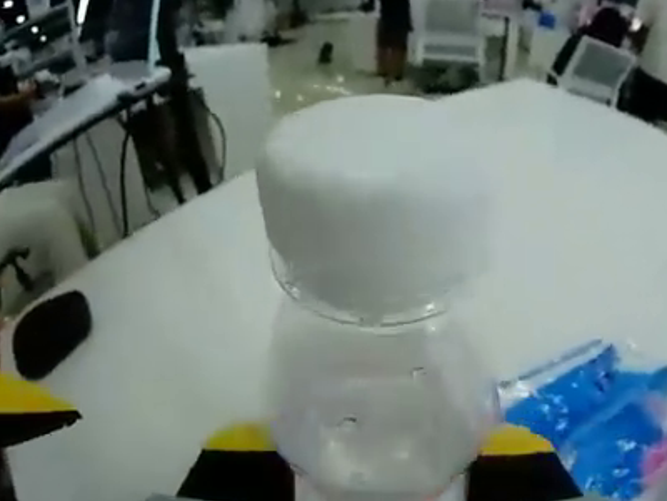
Prompt: How far into the scene is pixel column 200, row 5, counting from the camera? (Unit: mm)
Response: 3661 millimeters

Prompt: Which is at less depth: pixel column 567, row 309 or pixel column 207, row 82?
Response: pixel column 567, row 309

Prompt: Does the gap between the lens and pixel column 511, row 62 exceed 1000 millimeters? Answer yes or no.
Response: yes

Prompt: Does the camera see pixel column 571, row 491 from a shorter distance than pixel column 180, row 381? Answer yes or no.
Response: yes

